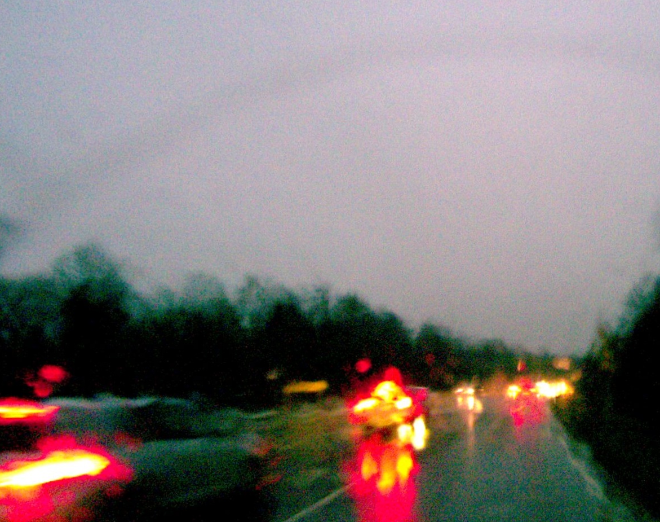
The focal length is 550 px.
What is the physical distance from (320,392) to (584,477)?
88.1ft

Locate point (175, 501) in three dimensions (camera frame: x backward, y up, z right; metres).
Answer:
(-6.11, -2.48, -1.60)

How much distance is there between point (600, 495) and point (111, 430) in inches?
220

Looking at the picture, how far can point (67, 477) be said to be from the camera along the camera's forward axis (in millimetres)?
4972

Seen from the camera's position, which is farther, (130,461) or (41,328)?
(41,328)

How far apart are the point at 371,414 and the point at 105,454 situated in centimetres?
1302

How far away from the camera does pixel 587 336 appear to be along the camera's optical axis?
17.8 m

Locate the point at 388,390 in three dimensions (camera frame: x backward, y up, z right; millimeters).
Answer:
(-17676, -3995, 1780)

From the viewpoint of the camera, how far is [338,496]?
7.30m

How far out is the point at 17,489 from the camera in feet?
15.7

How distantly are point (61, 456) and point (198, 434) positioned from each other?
1.72 meters

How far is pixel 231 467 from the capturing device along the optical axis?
23.5 feet

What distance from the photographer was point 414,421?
56.1 feet

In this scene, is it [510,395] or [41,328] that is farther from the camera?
[41,328]

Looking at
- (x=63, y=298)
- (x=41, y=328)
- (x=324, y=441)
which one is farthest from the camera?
(x=41, y=328)

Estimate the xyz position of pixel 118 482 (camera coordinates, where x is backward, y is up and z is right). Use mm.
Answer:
(-5334, -1949, -1819)

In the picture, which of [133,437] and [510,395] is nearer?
[133,437]

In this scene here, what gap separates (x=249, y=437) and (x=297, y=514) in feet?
5.05

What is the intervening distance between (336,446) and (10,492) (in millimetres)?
30176

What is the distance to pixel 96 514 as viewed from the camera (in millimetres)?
5136

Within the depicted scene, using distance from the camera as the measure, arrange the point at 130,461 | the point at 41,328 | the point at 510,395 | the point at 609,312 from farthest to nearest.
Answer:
the point at 41,328, the point at 510,395, the point at 609,312, the point at 130,461

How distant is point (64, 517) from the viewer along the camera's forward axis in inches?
189

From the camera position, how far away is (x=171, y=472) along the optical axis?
19.8ft
